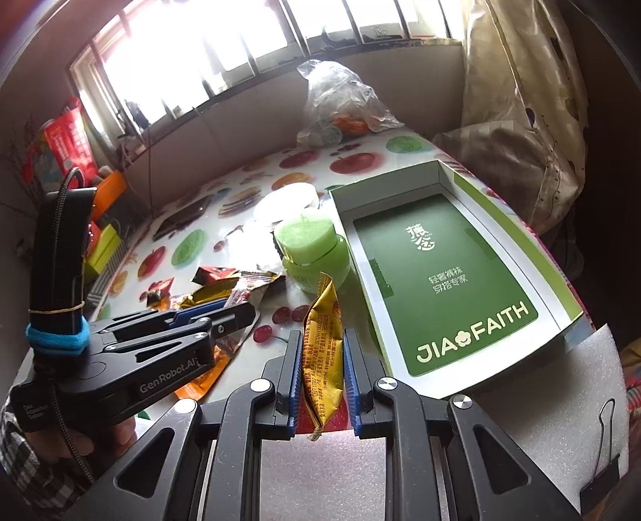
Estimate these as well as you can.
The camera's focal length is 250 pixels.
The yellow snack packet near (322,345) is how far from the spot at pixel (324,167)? 38.3 centimetres
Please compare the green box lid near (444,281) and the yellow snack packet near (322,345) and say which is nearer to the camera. the yellow snack packet
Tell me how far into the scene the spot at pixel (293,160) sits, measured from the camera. 50.1 centimetres
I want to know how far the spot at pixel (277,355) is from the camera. 20.3 centimetres
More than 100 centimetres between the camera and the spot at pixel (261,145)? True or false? false
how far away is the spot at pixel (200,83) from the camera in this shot 46.8 centimetres
